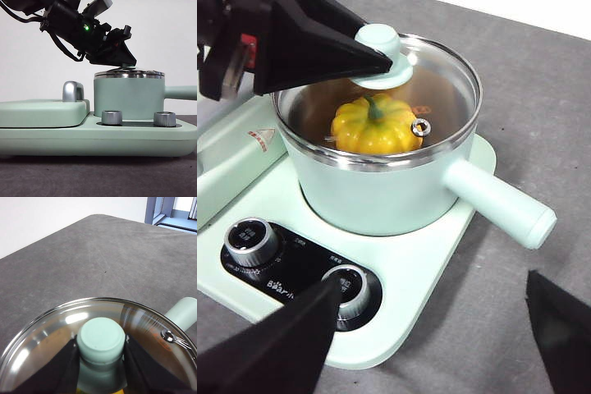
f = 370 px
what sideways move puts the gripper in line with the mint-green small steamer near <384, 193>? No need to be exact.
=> 0.03 m left
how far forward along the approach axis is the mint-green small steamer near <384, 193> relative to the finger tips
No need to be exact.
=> 0.14 m
